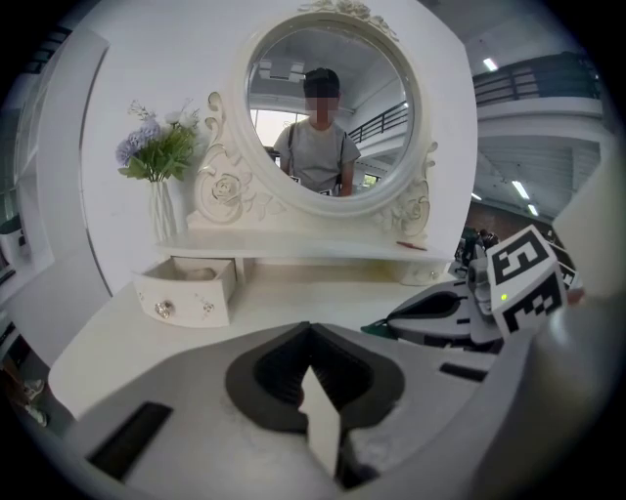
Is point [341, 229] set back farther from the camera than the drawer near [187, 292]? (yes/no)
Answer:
yes
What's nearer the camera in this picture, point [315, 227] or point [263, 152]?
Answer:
I'd say point [263, 152].
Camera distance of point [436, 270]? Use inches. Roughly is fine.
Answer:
13 inches, roughly.
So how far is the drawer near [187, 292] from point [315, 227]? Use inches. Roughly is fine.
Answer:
That's roughly 12 inches.
